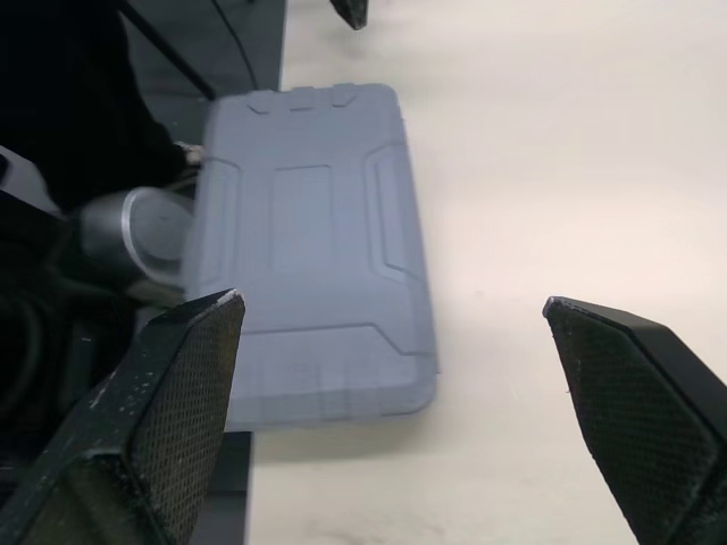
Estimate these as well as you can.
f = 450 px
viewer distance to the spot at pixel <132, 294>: 38.0 centimetres
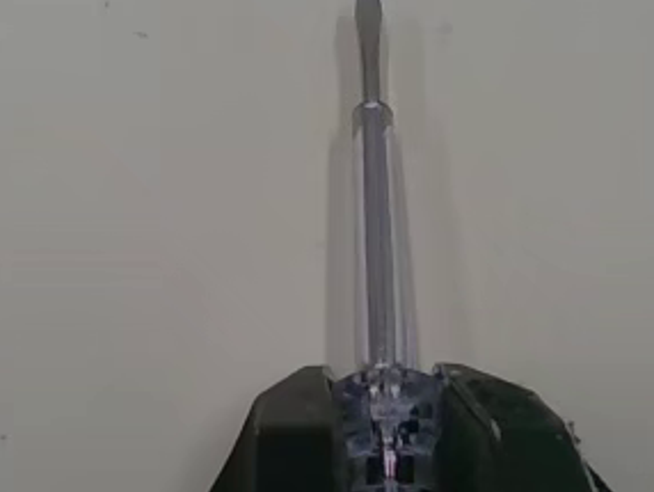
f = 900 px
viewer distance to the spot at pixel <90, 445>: 9.2 centimetres
